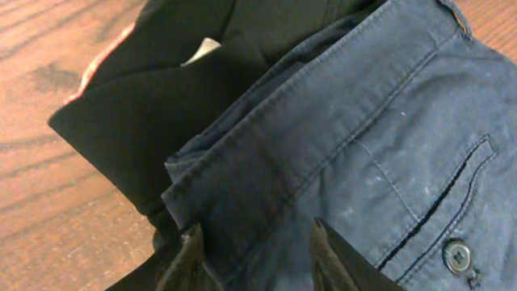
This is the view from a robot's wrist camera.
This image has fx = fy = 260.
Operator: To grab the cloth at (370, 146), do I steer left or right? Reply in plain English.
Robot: In the photo, the cloth at (370, 146) is found to the right of the gripper.
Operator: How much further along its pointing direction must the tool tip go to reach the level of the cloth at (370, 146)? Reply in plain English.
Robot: Depth-wise, along the approach, the cloth at (370, 146) lies in front of the fingers by 5.3 centimetres.
